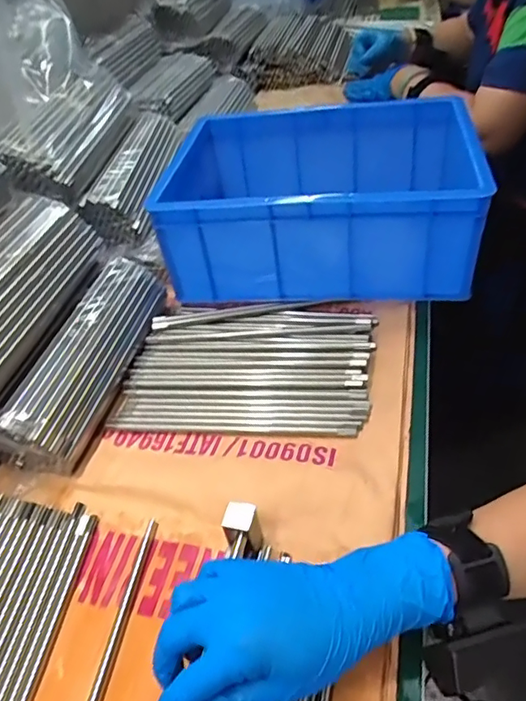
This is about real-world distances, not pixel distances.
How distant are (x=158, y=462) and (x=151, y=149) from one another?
447 mm

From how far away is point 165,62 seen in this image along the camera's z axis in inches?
40.80

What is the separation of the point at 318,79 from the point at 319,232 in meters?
0.791

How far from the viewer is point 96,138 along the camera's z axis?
668 mm

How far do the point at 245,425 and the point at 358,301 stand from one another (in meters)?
0.196

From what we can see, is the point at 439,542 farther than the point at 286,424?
No

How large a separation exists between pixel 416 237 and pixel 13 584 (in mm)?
465

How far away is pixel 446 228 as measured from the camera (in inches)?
20.10

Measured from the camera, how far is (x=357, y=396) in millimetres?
488

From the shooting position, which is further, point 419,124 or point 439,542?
point 419,124

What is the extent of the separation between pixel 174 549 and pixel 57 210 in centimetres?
35.4

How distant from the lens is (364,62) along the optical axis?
1.091m

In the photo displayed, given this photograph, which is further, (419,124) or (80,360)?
(419,124)

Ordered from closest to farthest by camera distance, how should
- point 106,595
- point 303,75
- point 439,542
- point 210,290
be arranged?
point 439,542, point 106,595, point 210,290, point 303,75

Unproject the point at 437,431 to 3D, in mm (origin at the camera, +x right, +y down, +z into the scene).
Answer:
(493, 230, 1496)

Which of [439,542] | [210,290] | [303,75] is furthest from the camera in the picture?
[303,75]

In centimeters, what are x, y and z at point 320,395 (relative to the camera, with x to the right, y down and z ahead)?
(5.4, 4.2, 49.9)

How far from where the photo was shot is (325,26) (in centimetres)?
139.3

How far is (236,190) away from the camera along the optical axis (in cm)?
76.2

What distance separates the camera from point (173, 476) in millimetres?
454

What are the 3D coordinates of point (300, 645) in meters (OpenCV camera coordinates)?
(0.021, 0.162, 0.291)

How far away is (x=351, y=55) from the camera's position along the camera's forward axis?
3.553 feet

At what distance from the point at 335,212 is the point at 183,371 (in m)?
0.217
